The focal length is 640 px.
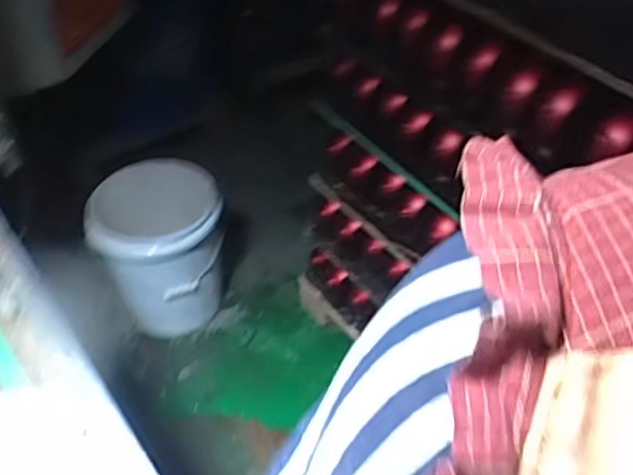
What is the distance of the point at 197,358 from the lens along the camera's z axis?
1.554m

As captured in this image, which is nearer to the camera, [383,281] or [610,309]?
[610,309]

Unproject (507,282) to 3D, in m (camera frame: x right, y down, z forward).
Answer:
(0.050, 0.012, 0.167)

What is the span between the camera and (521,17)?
0.862m

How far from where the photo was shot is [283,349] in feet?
5.398

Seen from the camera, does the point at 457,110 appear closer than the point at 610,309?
No

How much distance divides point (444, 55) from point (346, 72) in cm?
30.8

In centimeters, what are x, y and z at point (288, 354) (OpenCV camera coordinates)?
(-7.2, 29.9, 163.8)

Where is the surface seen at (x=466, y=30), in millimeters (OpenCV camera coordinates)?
(218, -302, 936)

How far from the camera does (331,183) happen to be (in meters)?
1.368

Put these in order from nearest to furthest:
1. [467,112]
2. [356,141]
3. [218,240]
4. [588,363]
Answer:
1. [588,363]
2. [467,112]
3. [356,141]
4. [218,240]

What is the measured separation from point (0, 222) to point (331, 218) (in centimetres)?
67.9

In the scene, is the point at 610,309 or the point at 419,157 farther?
the point at 419,157

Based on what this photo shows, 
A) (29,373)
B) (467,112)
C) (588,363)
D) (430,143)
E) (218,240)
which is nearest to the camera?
(588,363)

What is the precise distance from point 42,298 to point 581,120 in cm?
77.5

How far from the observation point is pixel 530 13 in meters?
0.863

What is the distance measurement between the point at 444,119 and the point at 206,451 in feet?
2.890

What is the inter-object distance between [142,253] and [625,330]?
53.11 inches

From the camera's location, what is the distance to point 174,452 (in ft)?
4.517

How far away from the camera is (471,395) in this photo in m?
0.166

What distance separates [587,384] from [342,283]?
1335 millimetres

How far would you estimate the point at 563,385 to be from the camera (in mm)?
169

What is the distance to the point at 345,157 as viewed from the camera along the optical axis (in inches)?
51.53
